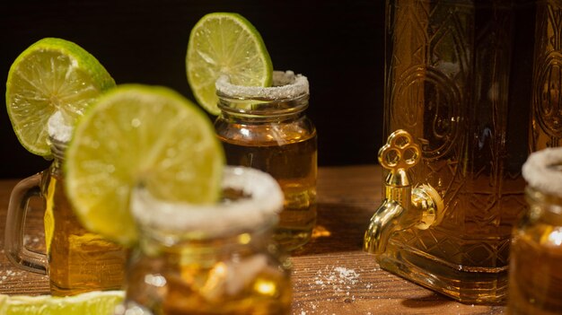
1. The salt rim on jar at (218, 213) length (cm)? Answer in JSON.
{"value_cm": 5.0}
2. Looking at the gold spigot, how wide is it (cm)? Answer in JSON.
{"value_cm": 2.5}
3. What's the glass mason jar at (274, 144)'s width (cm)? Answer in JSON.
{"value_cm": 4.3}
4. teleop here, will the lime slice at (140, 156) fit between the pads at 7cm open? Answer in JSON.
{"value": true}
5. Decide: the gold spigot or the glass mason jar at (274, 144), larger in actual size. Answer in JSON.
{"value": "glass mason jar"}
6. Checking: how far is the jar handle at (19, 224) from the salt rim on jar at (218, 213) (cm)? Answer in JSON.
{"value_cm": 16.0}
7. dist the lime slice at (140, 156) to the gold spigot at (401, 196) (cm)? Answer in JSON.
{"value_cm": 14.9}
